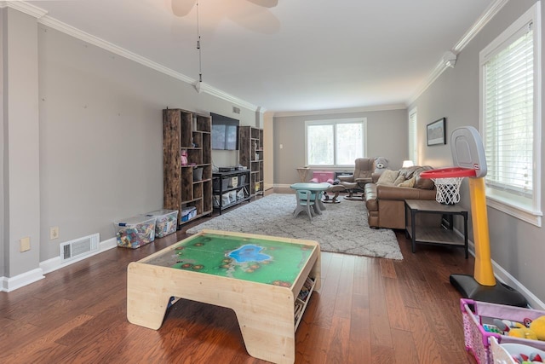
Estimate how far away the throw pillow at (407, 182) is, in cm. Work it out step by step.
Edges: (398, 185), (415, 178)
Physical size ≈ 26.5 cm
Apparent size = sqrt((415 - 398)^2 + (185 - 178)^2) = 18 px
Focal length ≈ 270 px
Distance = focal length * physical size / apparent size = 270 * 26.5 / 18 = 397.5 cm
